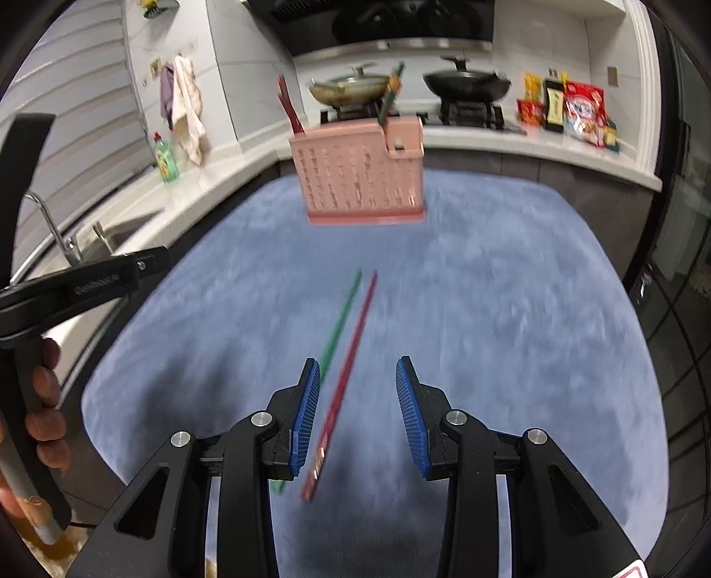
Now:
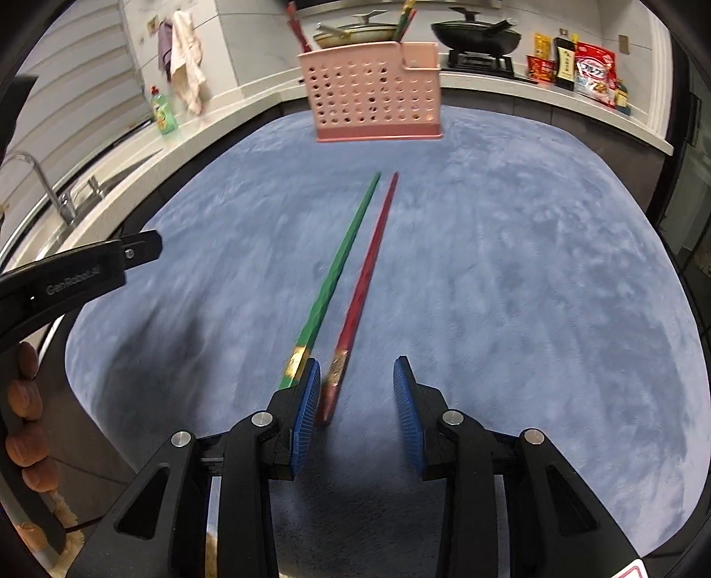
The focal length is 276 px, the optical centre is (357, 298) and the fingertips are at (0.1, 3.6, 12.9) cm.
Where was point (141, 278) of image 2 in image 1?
[153, 357]
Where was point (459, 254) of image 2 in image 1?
[423, 365]
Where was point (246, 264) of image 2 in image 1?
[245, 363]
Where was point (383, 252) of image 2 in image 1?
[357, 363]
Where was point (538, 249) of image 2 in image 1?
[496, 354]
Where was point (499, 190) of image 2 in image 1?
[470, 288]
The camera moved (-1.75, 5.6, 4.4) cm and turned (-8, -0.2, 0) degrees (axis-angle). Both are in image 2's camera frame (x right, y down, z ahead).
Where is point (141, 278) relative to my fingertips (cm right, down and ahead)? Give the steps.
Match in image 1: (153, 357)
Lens distortion: too large to triangulate
Estimated depth ≈ 22.6 cm
Right of the camera ≈ -23.0 cm
Down from the camera ≈ -2.1 cm
Offset = (right, down, depth) - fingertips = (-23.0, -2.1, 22.6) - (0.1, 3.6, 12.9) = (-23.1, -5.7, 9.7) cm
Between the fingers? no
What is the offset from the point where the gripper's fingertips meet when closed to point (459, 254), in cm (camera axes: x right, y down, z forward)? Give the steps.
Match in image 1: (423, 365)
Lens distortion: too large to triangulate
Estimated depth ≈ 18.5 cm
Right of the camera ≈ 7.2 cm
Down from the camera ≈ -3.2 cm
Offset = (right, down, depth) - fingertips = (7.2, -3.2, 18.5) - (0.1, 3.6, 12.9) = (7.1, -6.8, 5.6) cm
Between the fingers? no
